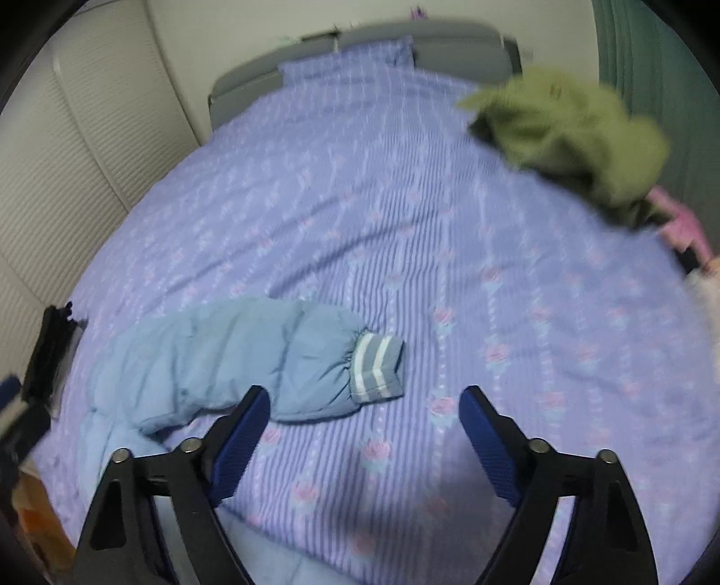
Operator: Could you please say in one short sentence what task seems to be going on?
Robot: The gripper seems to be about to handle or fold the light blue garment lying on the bed.
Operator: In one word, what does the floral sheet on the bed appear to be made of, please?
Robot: Fabric
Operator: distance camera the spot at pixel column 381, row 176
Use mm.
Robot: Roughly 431 mm from the viewpoint.
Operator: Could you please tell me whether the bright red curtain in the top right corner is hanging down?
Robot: The curtain in the top right corner is hanging down, but it is green rather than bright red.
